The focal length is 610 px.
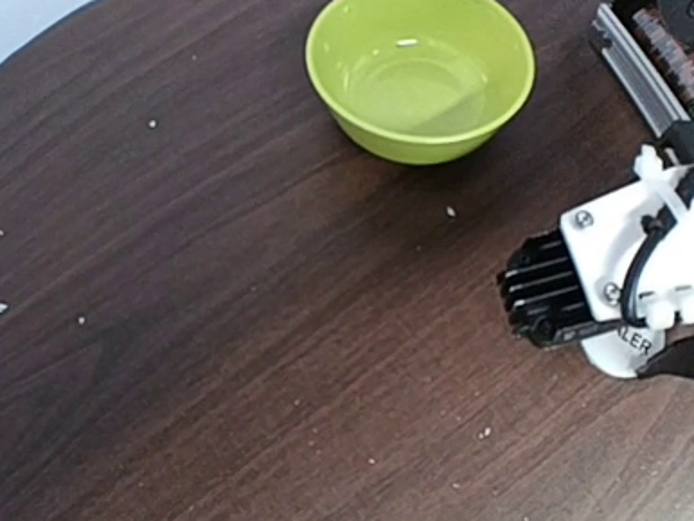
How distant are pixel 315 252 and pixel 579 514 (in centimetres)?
18.2

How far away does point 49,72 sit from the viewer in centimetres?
36.2

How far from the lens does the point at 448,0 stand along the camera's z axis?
312 millimetres

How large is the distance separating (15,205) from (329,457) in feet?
0.770

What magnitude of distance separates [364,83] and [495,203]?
98mm

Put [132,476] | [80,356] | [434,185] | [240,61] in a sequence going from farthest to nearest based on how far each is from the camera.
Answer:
[240,61] → [434,185] → [80,356] → [132,476]

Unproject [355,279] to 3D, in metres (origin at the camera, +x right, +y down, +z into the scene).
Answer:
(0.004, 0.009, 0.298)

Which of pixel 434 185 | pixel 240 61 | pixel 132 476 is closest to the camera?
pixel 132 476

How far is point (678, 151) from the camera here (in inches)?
7.89

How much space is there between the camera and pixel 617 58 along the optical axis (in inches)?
13.19

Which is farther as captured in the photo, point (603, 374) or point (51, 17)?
point (51, 17)

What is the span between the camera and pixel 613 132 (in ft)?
1.079

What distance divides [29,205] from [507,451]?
295mm

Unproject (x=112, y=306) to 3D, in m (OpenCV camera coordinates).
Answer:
(-0.121, 0.023, 0.297)

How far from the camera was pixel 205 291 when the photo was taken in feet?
0.979

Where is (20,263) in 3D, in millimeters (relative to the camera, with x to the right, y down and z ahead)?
(-184, -1, 309)

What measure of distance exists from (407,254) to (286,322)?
6.9 centimetres

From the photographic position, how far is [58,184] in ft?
1.075

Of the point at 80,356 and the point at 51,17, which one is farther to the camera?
the point at 51,17

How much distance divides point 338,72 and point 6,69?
24.3cm

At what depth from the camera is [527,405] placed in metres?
0.272

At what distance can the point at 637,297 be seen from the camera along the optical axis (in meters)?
0.170
